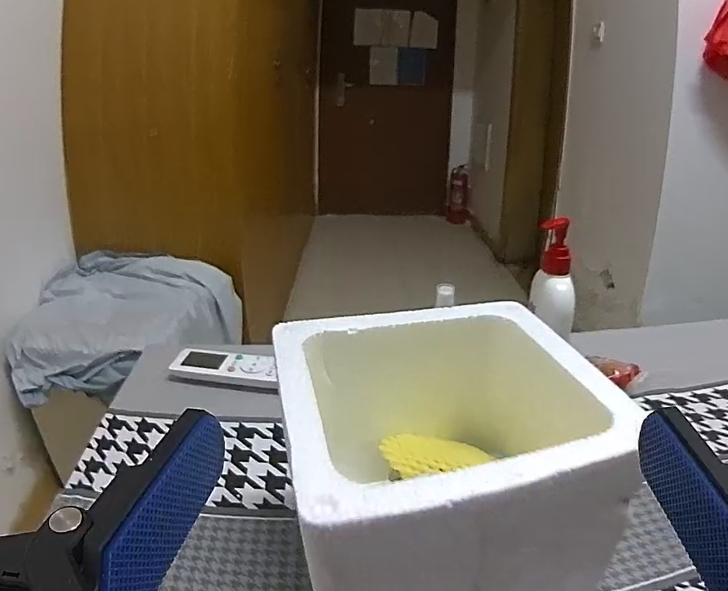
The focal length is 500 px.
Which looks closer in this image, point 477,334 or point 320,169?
point 477,334

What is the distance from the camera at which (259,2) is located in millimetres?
1453

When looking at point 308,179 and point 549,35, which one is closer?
point 549,35

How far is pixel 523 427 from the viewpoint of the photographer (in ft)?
1.081

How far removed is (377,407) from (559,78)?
2323 millimetres

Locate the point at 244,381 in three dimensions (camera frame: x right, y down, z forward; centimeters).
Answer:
(-13.1, 9.4, 53.5)

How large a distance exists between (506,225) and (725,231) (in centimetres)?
166.7

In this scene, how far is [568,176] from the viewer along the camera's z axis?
1.996 meters

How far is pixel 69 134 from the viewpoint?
52.27 inches

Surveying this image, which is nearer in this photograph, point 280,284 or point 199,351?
point 199,351

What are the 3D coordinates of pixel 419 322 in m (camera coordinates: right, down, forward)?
(0.037, 0.018, 0.335)

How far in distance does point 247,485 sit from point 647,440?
1.227 feet

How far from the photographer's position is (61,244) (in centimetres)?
138.9

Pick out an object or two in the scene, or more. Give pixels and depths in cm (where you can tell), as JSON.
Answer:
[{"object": "yellow foam net sleeve", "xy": [431, 453]}, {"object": "white square foam box", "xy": [460, 506], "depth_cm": 18.7}]

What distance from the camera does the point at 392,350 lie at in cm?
33.8

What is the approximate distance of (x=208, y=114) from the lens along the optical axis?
132.4cm

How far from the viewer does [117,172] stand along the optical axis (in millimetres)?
1385

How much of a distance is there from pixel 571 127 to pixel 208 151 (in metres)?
1.489
